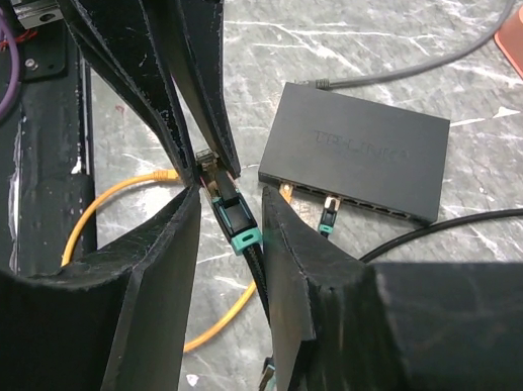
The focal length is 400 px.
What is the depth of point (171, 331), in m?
0.090
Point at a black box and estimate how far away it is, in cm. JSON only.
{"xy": [371, 154], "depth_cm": 36.1}
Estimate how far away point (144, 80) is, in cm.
12.7
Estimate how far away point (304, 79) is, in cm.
42.6
